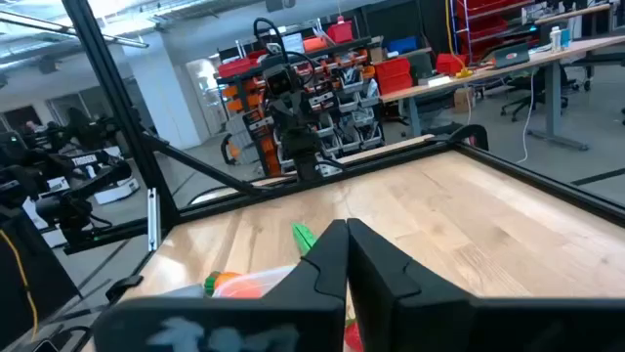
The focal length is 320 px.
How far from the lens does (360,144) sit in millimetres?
2129

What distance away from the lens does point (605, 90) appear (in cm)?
309.0

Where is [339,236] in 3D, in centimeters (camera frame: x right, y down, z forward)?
(0.7, 1.6, 8.9)

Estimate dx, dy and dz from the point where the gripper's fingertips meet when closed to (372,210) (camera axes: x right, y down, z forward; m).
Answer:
(0.093, 0.042, 0.462)

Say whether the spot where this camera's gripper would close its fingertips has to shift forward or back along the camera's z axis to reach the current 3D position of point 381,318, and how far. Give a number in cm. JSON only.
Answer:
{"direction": "back", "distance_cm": 4.2}

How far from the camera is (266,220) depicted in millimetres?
651

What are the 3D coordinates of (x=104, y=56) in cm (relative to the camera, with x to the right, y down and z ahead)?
(-42.6, -24.4, 64.1)

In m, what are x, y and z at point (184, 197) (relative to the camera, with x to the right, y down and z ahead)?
(-1.300, 0.201, 3.159)

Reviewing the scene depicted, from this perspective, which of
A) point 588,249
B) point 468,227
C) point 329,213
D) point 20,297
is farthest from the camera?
point 20,297

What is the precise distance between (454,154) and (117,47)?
5.135 meters

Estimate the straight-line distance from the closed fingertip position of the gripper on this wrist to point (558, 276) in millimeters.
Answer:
338

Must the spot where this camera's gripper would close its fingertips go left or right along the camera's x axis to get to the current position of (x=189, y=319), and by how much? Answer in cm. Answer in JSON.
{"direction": "left", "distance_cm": 2.4}

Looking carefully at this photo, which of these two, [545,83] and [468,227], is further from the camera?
[545,83]

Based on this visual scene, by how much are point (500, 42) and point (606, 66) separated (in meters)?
1.696

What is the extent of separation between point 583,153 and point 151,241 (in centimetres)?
255.8

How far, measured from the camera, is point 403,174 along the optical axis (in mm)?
678

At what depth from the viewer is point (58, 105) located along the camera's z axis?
427.9 cm

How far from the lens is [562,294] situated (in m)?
0.308

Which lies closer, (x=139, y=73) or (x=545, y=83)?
(x=545, y=83)

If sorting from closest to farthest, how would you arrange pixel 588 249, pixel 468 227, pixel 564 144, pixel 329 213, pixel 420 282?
pixel 420 282, pixel 588 249, pixel 468 227, pixel 329 213, pixel 564 144

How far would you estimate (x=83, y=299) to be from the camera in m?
2.096

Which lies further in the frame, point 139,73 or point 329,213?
point 139,73

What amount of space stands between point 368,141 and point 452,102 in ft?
5.564

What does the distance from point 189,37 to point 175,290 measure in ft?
15.770

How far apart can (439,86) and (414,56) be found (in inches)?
43.53

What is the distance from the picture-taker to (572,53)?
76.91 inches

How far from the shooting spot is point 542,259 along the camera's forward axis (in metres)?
0.356
